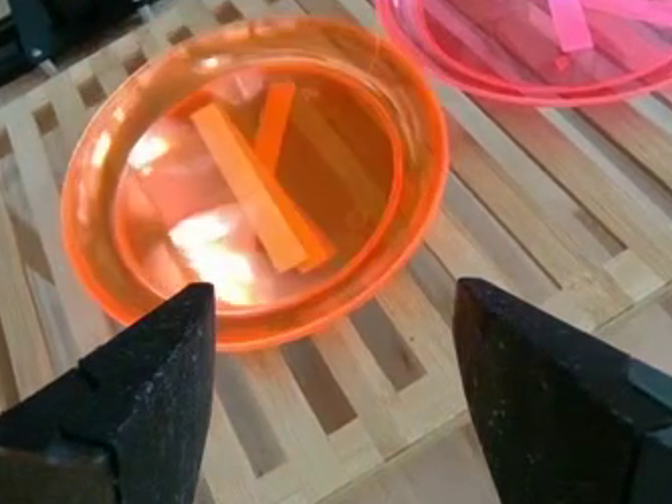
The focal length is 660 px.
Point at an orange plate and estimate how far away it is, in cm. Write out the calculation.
Pixel: (255, 178)
Edge pixels: (90, 289), (423, 77)
Apparent span = sqrt((423 - 90)**2 + (289 - 77)**2) = 395 px
Real span ~ 15.6 cm
Distance from the camera = focal length * real span / apparent span = 660 * 15.6 / 395 = 26.1 cm
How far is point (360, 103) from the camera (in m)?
0.279
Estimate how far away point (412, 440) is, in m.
0.208
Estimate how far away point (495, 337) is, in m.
0.087
